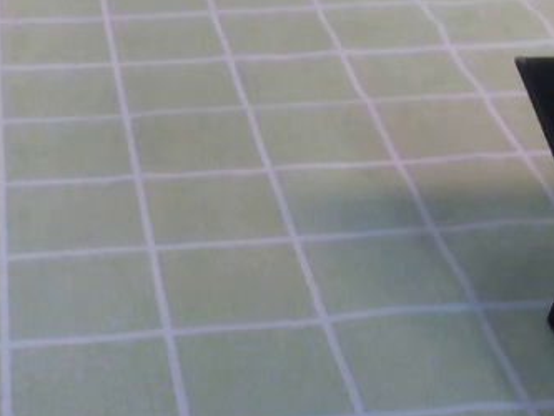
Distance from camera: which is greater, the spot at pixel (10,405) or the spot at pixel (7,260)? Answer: The spot at pixel (7,260)
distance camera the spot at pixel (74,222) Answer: 323 millimetres
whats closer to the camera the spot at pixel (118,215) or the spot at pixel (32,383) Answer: The spot at pixel (32,383)
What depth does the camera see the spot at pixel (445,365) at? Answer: 286 millimetres
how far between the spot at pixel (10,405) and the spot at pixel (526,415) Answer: 138 millimetres
